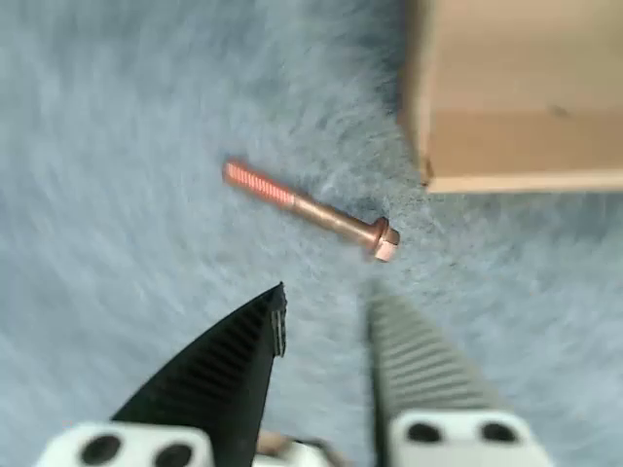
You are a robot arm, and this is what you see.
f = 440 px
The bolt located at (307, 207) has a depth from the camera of 7.1 inches.
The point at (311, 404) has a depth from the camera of 9.9 inches.
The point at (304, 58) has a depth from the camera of 6.0 inches.
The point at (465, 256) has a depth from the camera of 7.5 inches.
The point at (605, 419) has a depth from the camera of 9.4 inches.
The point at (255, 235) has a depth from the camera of 7.6 inches.
